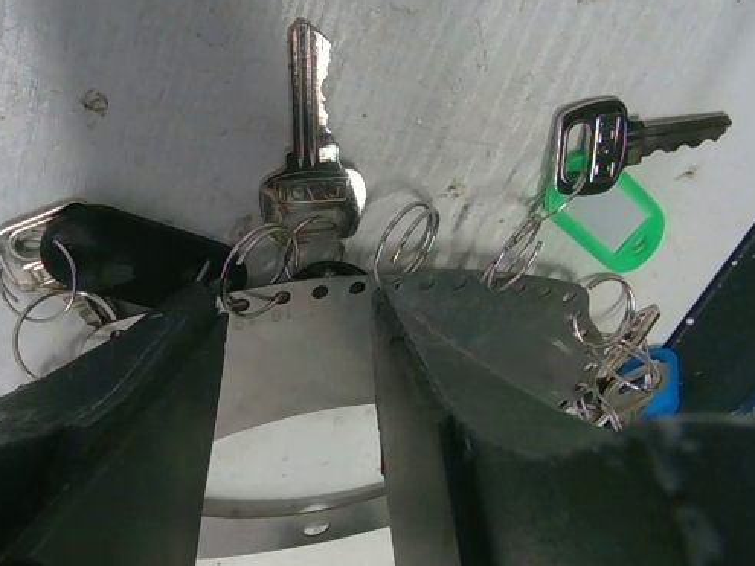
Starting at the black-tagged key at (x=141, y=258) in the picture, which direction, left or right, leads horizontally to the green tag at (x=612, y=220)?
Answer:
right
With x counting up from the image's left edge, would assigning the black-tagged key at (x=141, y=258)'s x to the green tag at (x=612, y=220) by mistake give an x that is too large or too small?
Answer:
too small
